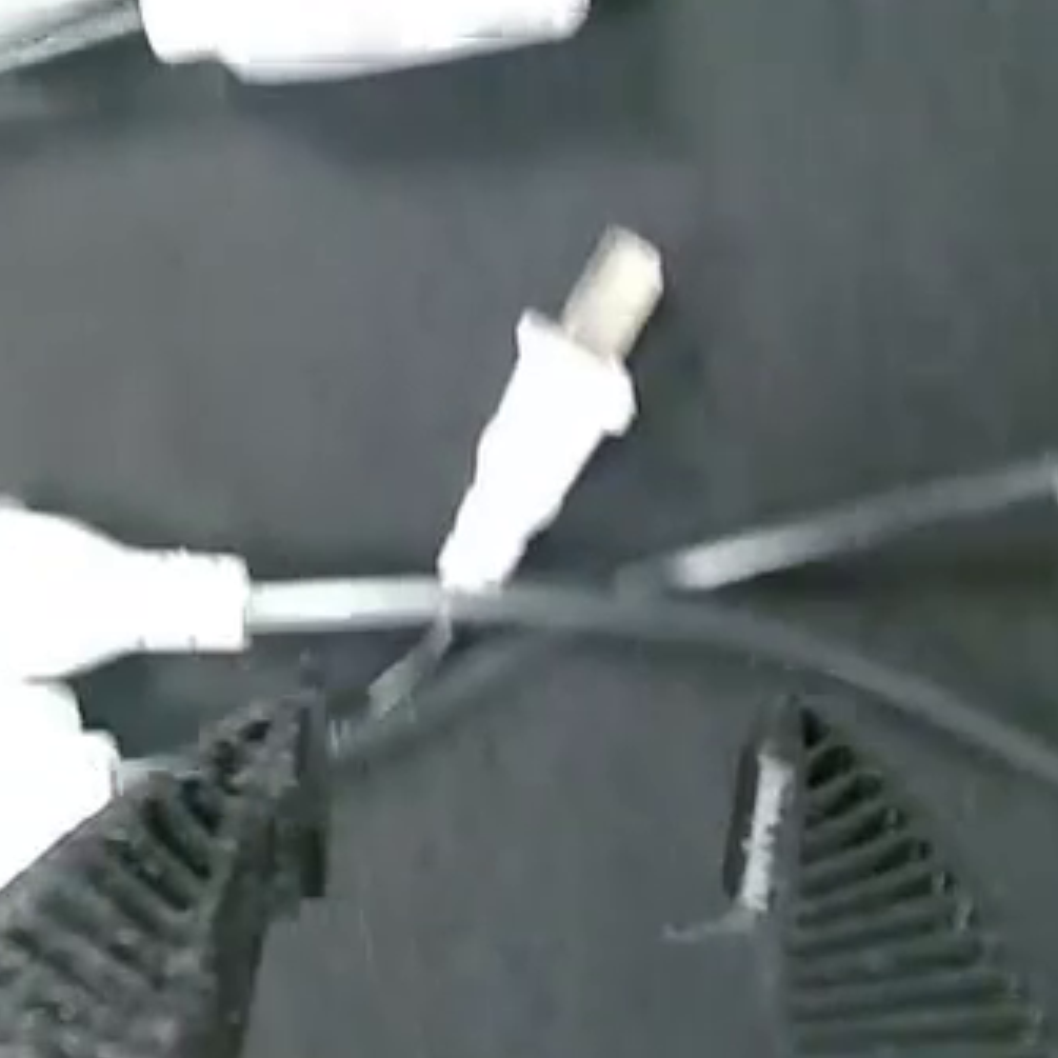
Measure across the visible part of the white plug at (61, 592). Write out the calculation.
Physical span ≈ 2.2 cm
Edges: (61, 519), (61, 677)
Apparent span = 677 - 519 = 158 px
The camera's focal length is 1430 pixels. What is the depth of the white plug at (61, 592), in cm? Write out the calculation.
Distance from the camera = focal length * physical span / apparent span = 1430 * 2.2 / 158 = 19.9 cm
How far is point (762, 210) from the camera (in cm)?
19.5
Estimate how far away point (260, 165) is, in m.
0.202
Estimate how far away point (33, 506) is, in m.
0.206
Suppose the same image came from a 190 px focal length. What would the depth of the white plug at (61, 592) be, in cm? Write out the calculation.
Distance from the camera = focal length * physical span / apparent span = 190 * 2.2 / 158 = 2.6 cm
